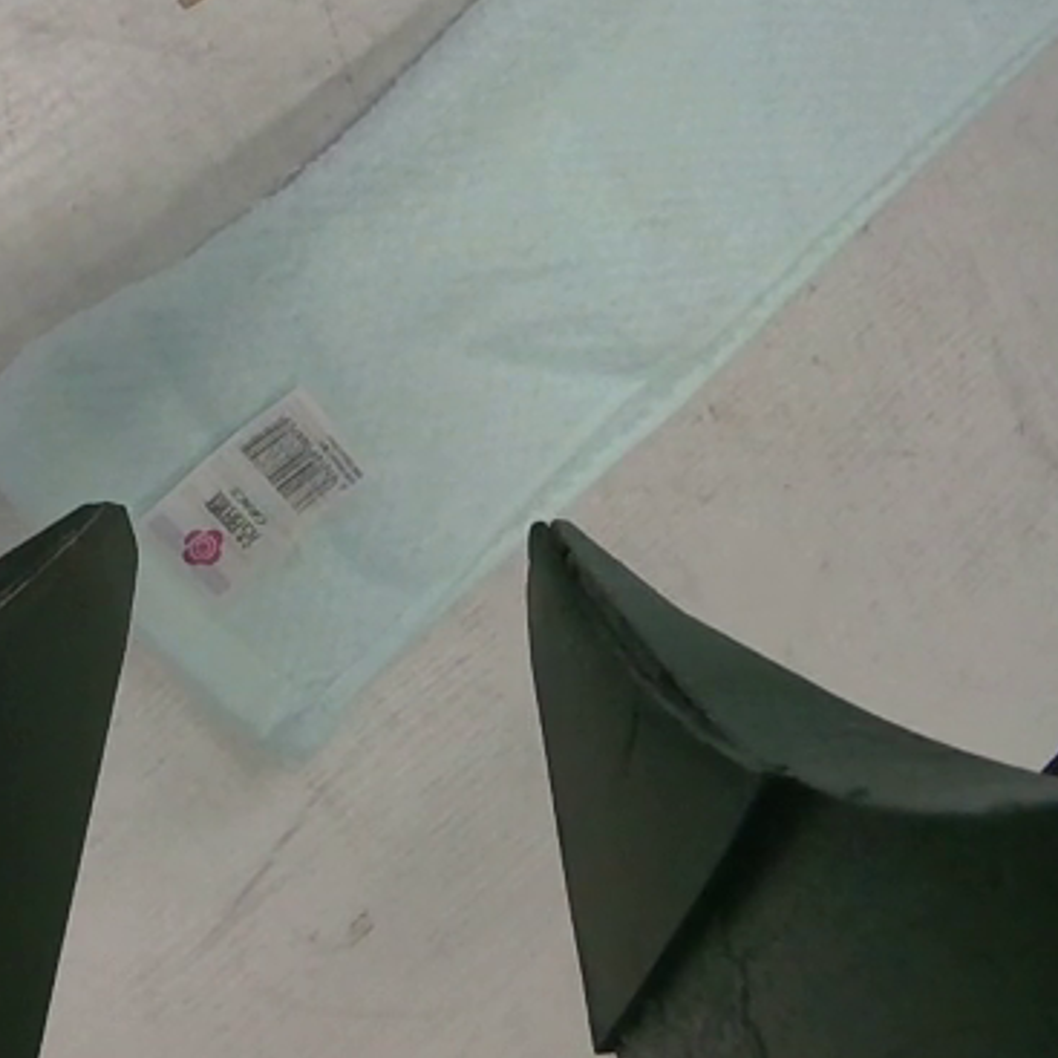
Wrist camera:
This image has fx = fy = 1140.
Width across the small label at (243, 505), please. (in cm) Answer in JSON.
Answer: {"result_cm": 2.9}
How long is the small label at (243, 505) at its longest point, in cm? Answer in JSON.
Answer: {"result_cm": 4.7}
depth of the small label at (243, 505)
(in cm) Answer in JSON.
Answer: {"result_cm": 26.4}
